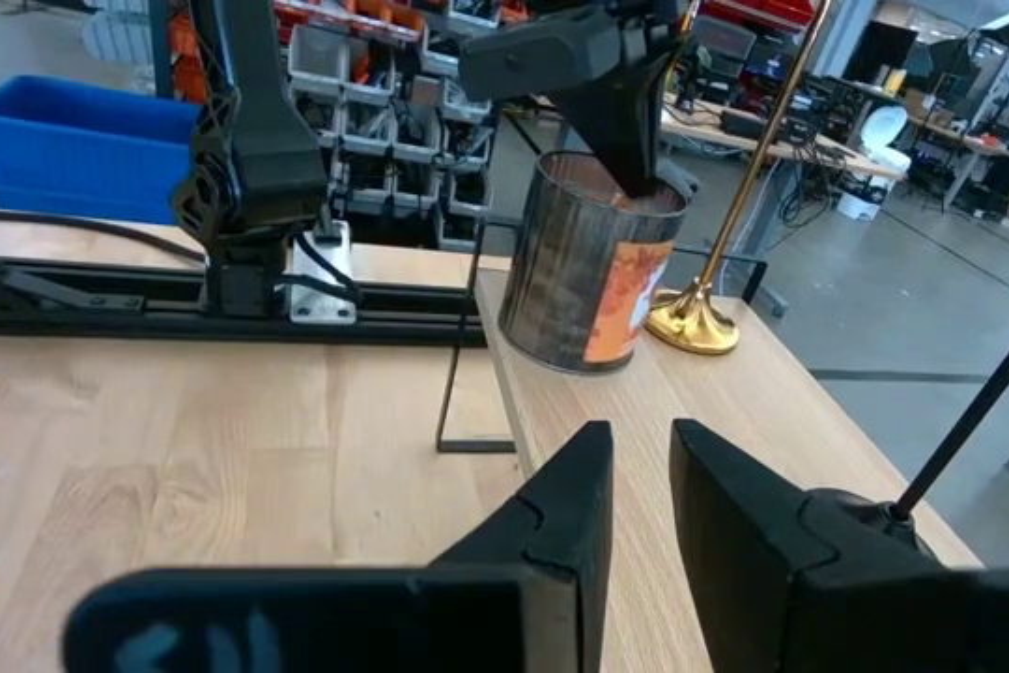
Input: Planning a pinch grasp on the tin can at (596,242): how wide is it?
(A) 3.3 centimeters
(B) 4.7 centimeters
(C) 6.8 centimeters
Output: (C) 6.8 centimeters
